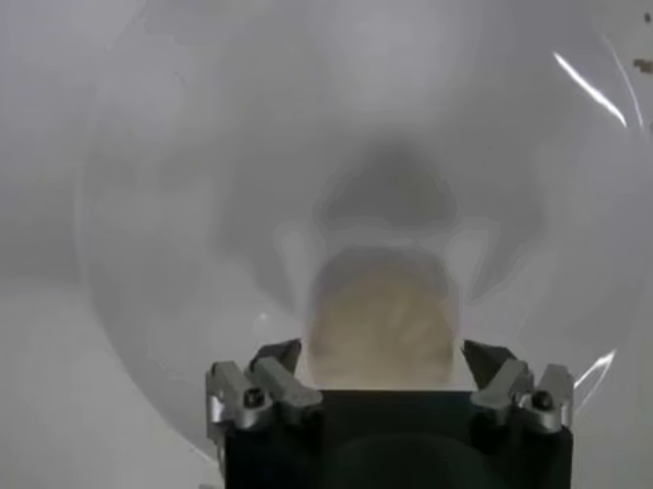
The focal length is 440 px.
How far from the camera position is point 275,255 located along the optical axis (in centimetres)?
25.1

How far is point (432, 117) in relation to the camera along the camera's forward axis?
0.813 ft

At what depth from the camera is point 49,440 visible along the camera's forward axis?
0.255 m

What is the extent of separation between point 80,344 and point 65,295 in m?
0.029

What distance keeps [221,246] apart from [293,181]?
0.054 m

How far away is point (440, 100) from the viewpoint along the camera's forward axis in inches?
9.71

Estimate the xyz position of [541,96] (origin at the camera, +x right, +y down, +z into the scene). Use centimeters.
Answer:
(12.5, -8.6, 24.2)

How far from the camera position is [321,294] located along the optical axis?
0.851ft

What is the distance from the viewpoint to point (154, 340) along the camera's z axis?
24.9 centimetres

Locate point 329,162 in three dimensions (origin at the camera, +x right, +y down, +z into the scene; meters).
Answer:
(0.002, -0.046, 0.249)

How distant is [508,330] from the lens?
254mm

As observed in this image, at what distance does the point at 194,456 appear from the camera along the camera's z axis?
256 millimetres

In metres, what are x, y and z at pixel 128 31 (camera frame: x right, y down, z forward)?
(-0.107, -0.116, 0.246)

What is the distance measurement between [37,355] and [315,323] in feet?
0.506

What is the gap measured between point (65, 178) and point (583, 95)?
0.294 meters

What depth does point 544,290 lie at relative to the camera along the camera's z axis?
252 millimetres

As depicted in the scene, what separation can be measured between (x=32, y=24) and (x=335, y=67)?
6.43 inches

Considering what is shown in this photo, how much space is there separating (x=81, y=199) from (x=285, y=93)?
0.121 meters
